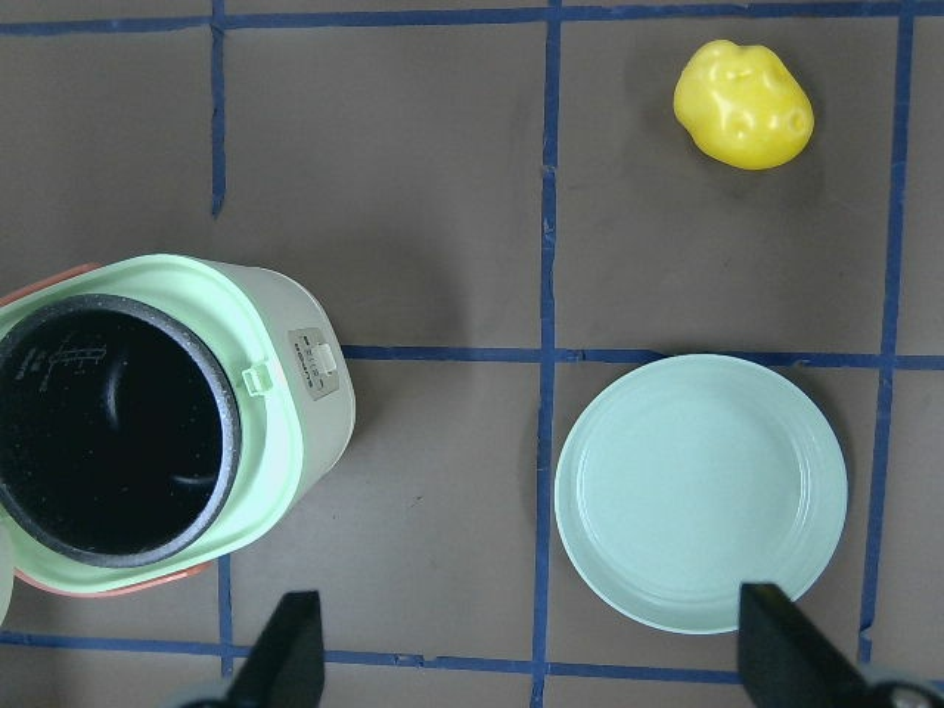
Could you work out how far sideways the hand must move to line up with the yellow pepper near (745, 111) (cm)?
15.9 centimeters right to line up with the yellow pepper near (745, 111).

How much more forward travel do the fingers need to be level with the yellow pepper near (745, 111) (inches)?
11.5 inches or so.

